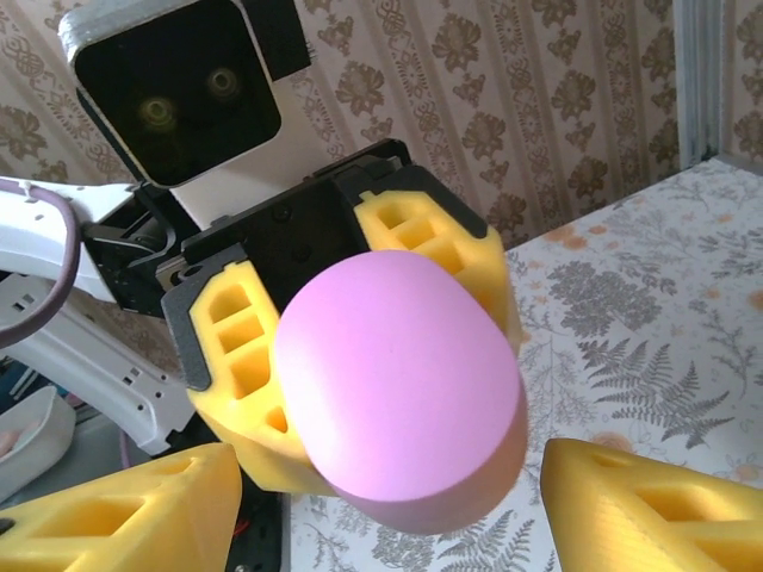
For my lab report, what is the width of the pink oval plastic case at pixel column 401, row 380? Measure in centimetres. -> About 3.7 cm
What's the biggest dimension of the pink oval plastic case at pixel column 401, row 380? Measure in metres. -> About 0.056 m
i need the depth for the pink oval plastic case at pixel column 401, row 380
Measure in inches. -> About 3.0 in
